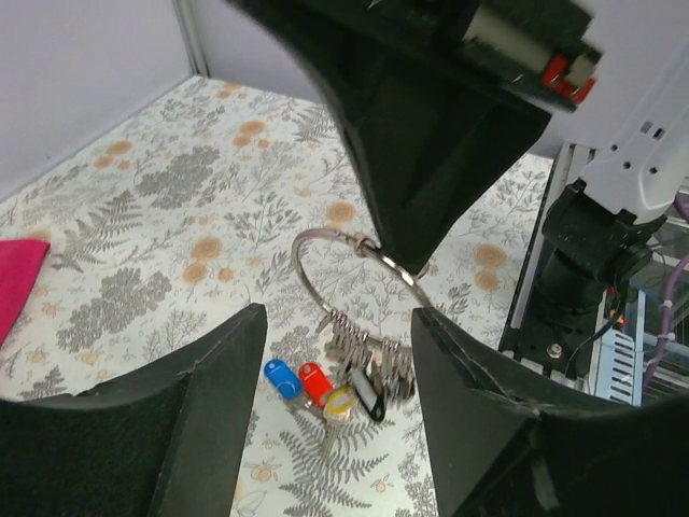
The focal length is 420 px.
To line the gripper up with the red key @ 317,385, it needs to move 25 millimeters left.
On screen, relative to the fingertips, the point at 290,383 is lower.
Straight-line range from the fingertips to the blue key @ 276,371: 289 millimeters.
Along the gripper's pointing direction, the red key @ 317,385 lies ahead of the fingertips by 86 millimeters.
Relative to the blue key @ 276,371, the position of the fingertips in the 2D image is higher.
